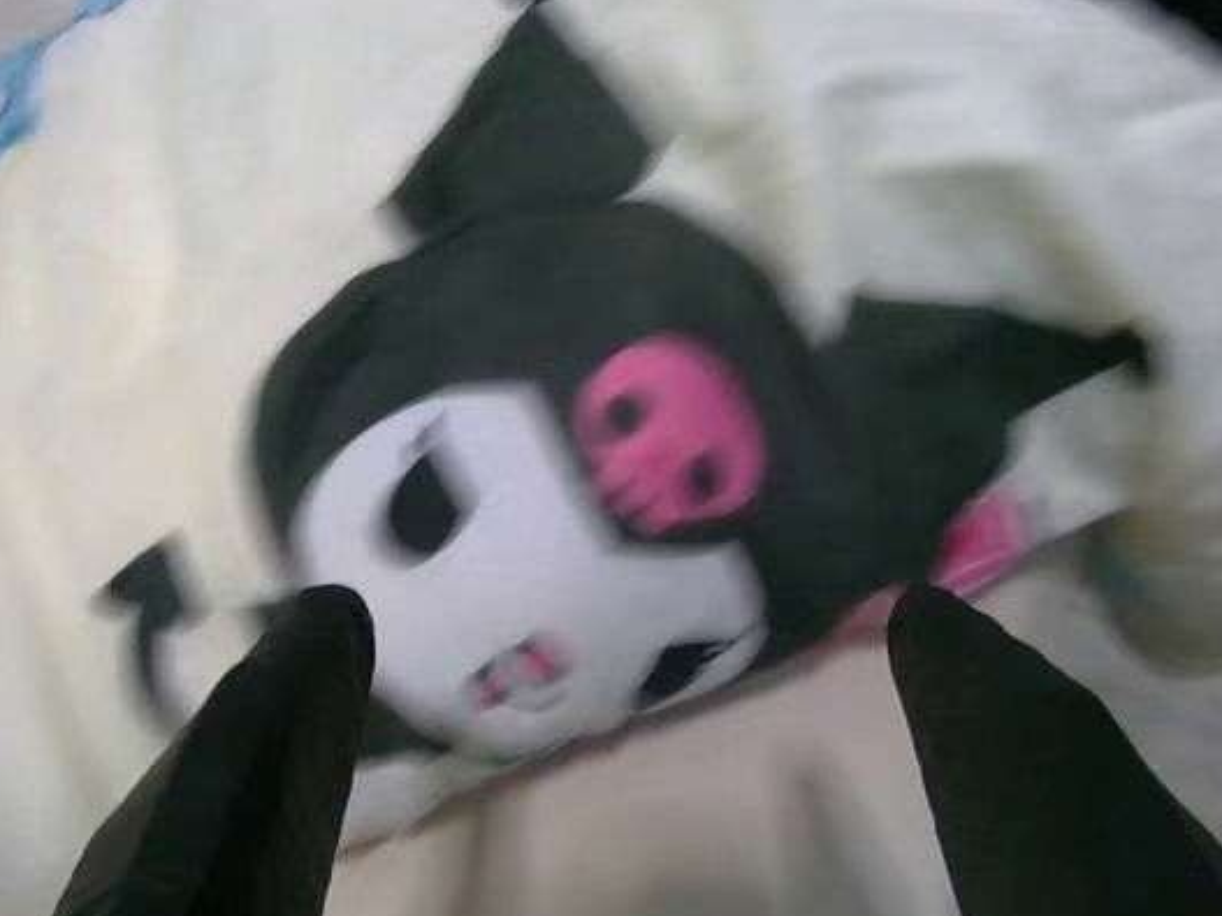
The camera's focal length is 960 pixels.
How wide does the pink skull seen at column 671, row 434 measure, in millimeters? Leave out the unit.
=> 34
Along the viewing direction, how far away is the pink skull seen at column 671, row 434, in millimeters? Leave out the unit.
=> 189
